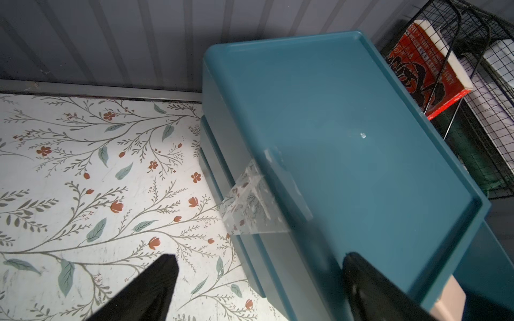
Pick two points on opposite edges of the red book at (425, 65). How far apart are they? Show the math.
Actual span ≈ 14.7 cm
Edge pixels: (403, 34), (453, 103)
Span in the image = √((453 - 403)² + (103 - 34)²) = 85 px
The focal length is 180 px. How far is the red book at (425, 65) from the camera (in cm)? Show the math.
Distance = focal length · actual span / span in the image = 180 · 14.7 / 85 = 31.1 cm
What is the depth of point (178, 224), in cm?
28.0
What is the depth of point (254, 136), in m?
0.113
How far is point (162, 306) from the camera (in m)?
0.082
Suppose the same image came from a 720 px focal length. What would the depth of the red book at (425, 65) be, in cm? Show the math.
Distance = focal length · actual span / span in the image = 720 · 14.7 / 85 = 124.5 cm
